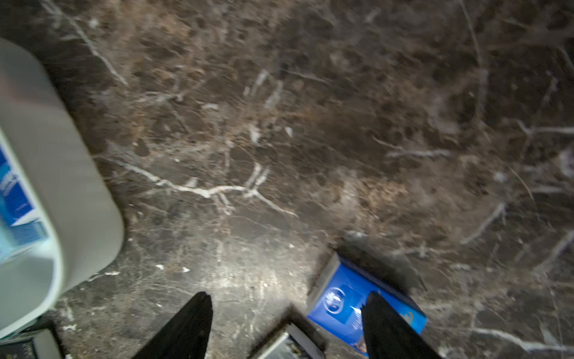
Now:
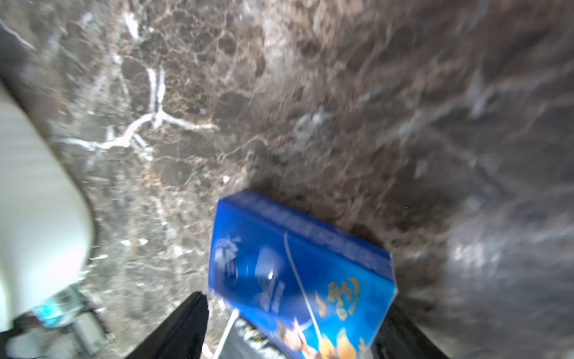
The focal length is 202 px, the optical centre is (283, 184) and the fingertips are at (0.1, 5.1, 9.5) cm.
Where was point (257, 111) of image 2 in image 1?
[327, 218]
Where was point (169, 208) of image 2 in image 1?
[231, 251]
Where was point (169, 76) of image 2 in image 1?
[272, 175]
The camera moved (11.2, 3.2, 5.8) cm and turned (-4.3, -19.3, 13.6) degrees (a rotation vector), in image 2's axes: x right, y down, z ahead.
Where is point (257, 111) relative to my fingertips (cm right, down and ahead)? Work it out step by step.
Same point in image 1: (327, 218)
Lens distortion: small
Corrected for the turn = (327, 218) rotated by (4.3, 19.3, -13.6) degrees = (412, 185)
Disparity in x = 412 - 257 = 155 px
Pixels from centre = 412 - 283 = 129 px
Depth = (focal length × move right - pixels from centre × move ahead) / disparity = (202 × 11.2 - 129 × 5.8) / 155 = (2262.4 - 748.2) / 155 = 1514.2 / 155 = 9.8 cm
Right of the camera ≈ -1.3 cm
Down from the camera ≈ -3.3 cm
From the fingertips = (right, down, depth) - fingertips = (-1.3, -3.3, 9.8) - (0.1, 5.1, 9.5) = (-1.4, -8.4, 0.3) cm
If I closed now, would that point be between the fingertips? no
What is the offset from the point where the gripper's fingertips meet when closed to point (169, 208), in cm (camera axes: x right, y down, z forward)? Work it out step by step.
Same point in image 1: (231, 251)
Lens distortion: small
Corrected for the turn = (231, 251) rotated by (4.3, 19.3, -13.6) degrees = (315, 236)
Disparity in x = 315 - 169 = 146 px
Pixels from centre = 315 - 283 = 32 px
Depth = (focal length × move right - pixels from centre × move ahead) / disparity = (202 × 11.2 - 32 × 5.8) / 146 = (2262.4 - 185.6) / 146 = 2076.8 / 146 = 14.2 cm
Right of the camera ≈ -8.1 cm
Down from the camera ≈ 1.5 cm
From the fingertips = (right, down, depth) - fingertips = (-8.1, 1.5, 14.2) - (0.1, 5.1, 9.5) = (-8.2, -3.6, 4.7) cm
If I closed now, would that point be between the fingertips? no
